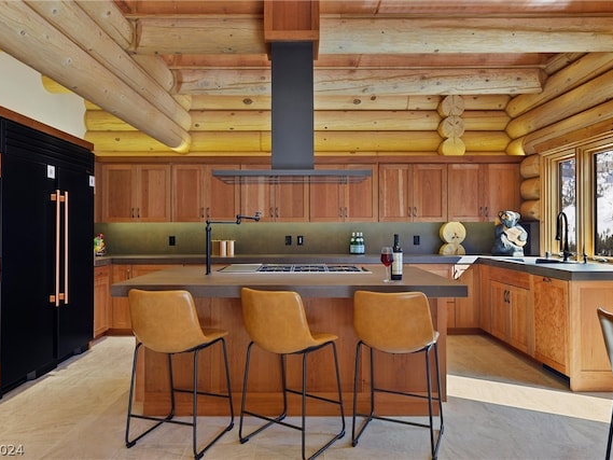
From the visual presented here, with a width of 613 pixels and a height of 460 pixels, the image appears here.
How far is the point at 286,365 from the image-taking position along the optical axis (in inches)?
121

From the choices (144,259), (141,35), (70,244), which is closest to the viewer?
(141,35)

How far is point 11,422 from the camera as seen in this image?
2.99m

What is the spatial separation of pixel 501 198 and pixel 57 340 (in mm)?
5537

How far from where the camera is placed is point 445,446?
266 centimetres

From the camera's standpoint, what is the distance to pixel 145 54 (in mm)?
3710

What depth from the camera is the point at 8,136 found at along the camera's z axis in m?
3.41

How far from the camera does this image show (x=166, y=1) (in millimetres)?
3547

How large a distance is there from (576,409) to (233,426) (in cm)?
258

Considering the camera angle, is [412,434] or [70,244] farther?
[70,244]

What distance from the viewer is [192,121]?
19.3 feet

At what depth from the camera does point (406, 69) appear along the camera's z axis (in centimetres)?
497

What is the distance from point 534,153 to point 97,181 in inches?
226

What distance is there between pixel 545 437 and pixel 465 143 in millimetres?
4155

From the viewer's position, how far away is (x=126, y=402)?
131 inches

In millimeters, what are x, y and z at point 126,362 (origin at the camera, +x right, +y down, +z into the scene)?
(-1863, 1372, 4334)

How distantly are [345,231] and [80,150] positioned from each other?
11.6 feet

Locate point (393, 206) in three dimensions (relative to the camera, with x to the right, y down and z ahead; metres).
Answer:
(1.19, -0.32, 5.73)

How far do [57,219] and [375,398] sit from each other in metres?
3.38

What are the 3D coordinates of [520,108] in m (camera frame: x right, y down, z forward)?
(2.79, -1.59, 5.51)

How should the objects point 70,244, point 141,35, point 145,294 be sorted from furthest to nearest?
point 70,244 → point 141,35 → point 145,294

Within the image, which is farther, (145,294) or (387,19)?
(387,19)

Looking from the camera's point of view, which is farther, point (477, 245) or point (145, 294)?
point (477, 245)
